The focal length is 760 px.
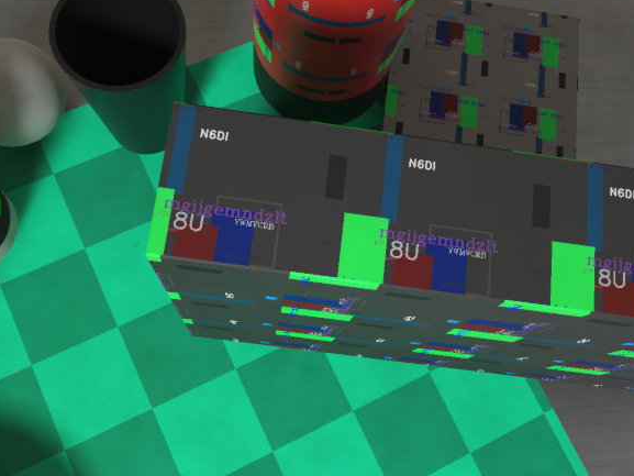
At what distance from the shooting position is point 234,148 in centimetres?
26.0

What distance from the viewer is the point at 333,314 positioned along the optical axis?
31.9 centimetres

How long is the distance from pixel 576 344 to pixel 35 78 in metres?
0.316

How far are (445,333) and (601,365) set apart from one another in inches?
3.75

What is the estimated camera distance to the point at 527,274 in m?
0.257

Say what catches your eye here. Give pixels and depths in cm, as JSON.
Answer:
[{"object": "cup", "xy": [123, 51], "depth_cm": 44.0}, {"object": "box", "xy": [486, 257], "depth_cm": 25.7}, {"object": "ball", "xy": [8, 91], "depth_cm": 41.5}]

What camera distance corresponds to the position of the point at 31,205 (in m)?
0.460

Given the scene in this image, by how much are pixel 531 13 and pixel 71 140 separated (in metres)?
0.313

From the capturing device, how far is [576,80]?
19.52 inches

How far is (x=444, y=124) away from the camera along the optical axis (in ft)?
1.573

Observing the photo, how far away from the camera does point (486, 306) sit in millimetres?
264

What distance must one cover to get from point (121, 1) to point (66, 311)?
0.180 metres

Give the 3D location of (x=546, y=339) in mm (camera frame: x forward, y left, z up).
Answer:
(316, -96, -42)

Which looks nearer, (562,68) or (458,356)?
(458,356)

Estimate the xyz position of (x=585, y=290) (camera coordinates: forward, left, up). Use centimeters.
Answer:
(25.7, -9.2, -1.8)

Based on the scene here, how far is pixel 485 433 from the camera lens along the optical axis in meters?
0.448
